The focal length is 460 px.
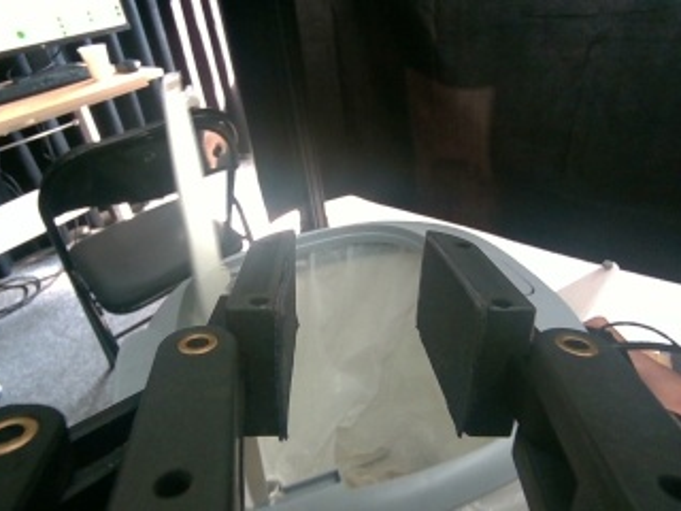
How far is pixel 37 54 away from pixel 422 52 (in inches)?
53.44

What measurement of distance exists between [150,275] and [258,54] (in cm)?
75.5

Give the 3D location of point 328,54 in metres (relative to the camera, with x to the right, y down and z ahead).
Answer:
(-0.038, -0.627, 1.438)

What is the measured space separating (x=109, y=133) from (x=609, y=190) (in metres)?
1.973

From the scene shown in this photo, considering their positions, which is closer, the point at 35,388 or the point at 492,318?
the point at 492,318

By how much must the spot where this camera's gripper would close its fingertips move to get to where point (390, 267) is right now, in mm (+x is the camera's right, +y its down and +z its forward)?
(29, 0, 198)

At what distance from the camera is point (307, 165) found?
5.096ft

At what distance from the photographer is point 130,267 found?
1067mm

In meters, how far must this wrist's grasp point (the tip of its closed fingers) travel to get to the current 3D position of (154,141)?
0.871

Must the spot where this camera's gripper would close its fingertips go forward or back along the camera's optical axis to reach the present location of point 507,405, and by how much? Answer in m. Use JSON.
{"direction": "back", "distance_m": 0.033}

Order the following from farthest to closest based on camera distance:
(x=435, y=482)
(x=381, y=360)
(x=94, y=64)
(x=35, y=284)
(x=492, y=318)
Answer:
1. (x=35, y=284)
2. (x=94, y=64)
3. (x=381, y=360)
4. (x=435, y=482)
5. (x=492, y=318)

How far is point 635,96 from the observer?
108.8 centimetres

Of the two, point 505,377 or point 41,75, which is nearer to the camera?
point 505,377

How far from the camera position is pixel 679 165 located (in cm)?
110.6

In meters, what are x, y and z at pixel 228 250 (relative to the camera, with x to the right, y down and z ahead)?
(-0.271, -0.013, 1.109)

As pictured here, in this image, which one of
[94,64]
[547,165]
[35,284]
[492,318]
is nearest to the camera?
[492,318]

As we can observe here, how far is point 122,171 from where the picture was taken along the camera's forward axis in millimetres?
873

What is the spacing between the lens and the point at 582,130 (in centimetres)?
119.3

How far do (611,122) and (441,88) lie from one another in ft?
1.484

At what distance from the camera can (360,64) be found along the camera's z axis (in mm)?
1475

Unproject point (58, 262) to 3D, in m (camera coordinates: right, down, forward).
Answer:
(-1.245, 0.033, 1.969)

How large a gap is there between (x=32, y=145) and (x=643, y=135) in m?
2.037

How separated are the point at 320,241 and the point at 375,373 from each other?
9.9 cm

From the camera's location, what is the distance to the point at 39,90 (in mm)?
1403

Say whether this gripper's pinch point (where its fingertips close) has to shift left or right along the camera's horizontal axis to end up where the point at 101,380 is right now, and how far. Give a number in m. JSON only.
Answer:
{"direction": "left", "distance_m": 0.746}

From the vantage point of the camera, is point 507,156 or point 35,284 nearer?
point 507,156

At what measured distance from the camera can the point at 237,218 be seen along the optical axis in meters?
1.194
